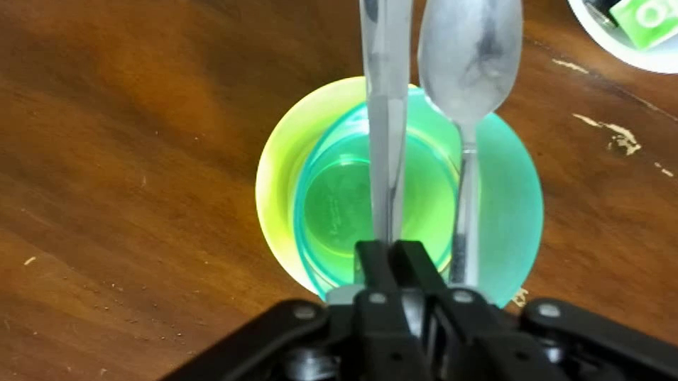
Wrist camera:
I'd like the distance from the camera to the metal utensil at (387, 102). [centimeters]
16.6 cm

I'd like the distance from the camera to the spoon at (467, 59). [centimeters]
17.7 cm

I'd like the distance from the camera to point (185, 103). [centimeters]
30.5 cm

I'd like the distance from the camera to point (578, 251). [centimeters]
34.1 cm

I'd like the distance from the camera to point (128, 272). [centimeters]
29.8 cm

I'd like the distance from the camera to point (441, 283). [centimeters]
14.0 cm

